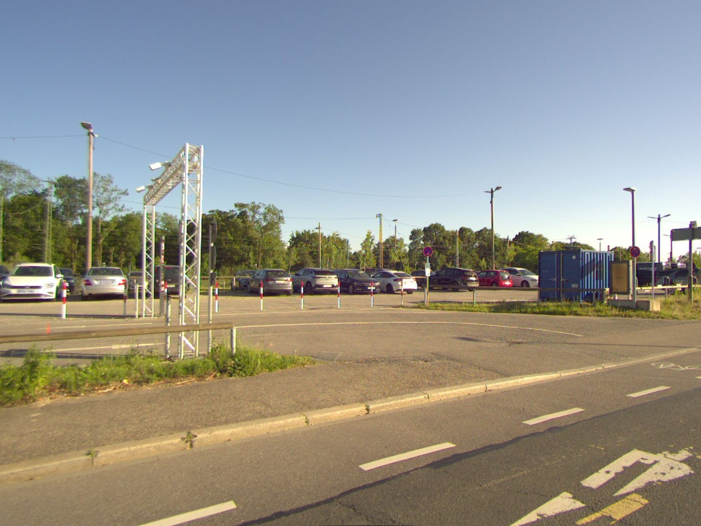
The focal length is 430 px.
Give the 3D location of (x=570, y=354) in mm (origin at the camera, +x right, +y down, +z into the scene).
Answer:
(4380, 1760, 8374)

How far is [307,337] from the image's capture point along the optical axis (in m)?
9.69

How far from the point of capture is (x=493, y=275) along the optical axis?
32.2 meters

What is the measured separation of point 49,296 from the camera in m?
18.5

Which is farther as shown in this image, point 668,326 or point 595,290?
point 595,290

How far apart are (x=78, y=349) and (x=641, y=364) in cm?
1025

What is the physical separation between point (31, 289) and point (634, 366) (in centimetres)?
2046

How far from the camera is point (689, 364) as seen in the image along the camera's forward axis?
7.44 m

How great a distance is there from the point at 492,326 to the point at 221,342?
7.57 m

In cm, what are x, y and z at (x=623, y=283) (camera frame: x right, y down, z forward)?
(1069, 77, 1635)

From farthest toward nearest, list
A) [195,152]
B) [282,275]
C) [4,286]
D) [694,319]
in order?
[282,275], [4,286], [694,319], [195,152]

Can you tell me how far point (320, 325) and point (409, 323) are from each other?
8.31ft

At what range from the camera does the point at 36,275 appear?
716 inches

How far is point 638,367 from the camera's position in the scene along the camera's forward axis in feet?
24.2

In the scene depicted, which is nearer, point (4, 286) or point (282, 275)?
point (4, 286)

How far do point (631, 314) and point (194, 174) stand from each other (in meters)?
15.3

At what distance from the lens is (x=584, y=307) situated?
52.7ft

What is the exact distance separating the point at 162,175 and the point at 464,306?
12.1 m

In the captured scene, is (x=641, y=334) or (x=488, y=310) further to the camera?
(x=488, y=310)

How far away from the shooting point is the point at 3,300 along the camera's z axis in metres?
17.0

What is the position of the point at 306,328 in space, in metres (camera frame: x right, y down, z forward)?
(-1.11, 1.59, 11.02)

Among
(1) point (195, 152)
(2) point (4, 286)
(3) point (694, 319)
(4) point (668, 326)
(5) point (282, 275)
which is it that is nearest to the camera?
(1) point (195, 152)

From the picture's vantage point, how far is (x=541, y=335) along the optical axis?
419 inches
